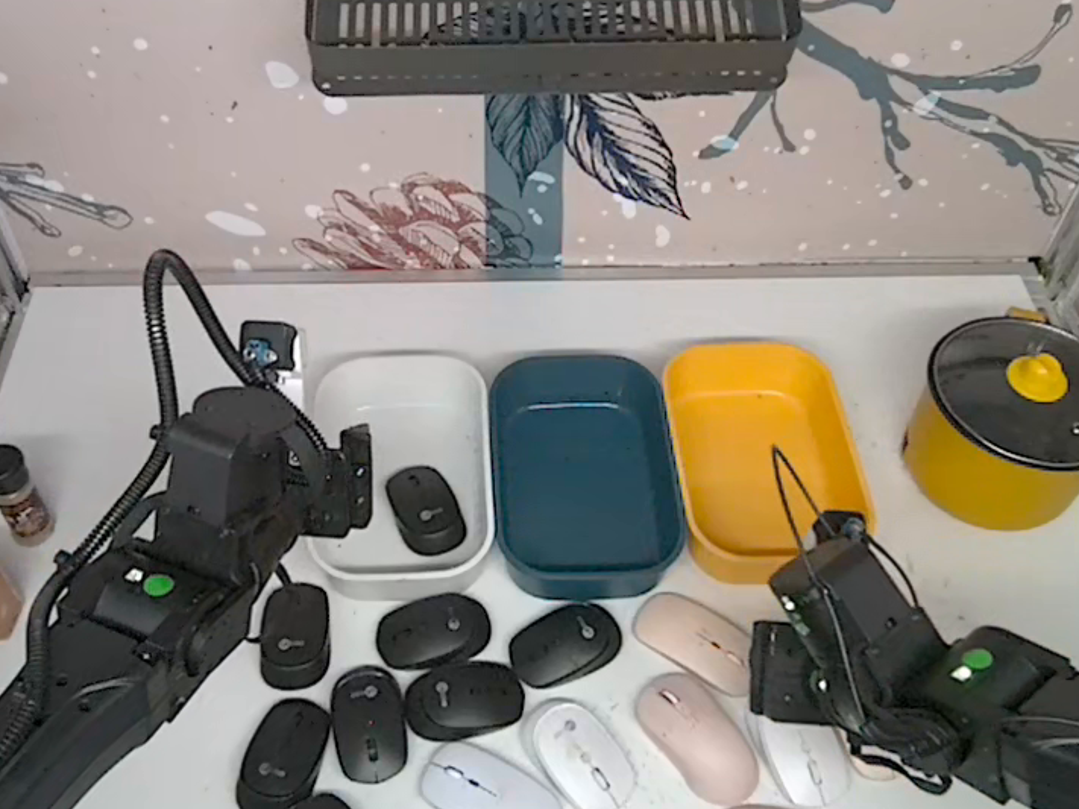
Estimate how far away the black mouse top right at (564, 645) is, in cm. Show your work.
Edges: (507, 664), (621, 626)
Actual span ≈ 10.1 cm
Span in the image = √((621 − 507)² + (664 − 626)²) = 120 px
Focal length ≈ 1100 px
Depth = focal length × actual span / span in the image = 1100 × 10.1 / 120 = 92.6 cm
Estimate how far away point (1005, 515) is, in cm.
102.1
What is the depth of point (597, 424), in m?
1.095
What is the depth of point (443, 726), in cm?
88.7
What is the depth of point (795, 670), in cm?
76.5
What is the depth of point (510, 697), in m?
0.905
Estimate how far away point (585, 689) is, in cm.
92.1
